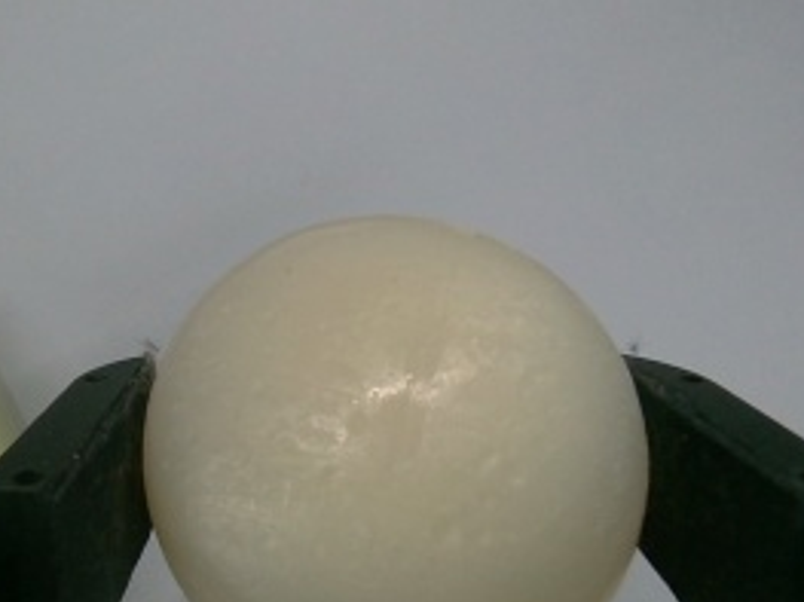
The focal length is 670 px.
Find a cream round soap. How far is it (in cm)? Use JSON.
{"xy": [395, 429], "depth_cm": 7.3}
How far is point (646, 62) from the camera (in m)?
0.279
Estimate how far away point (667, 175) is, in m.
0.244
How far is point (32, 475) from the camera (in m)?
0.068
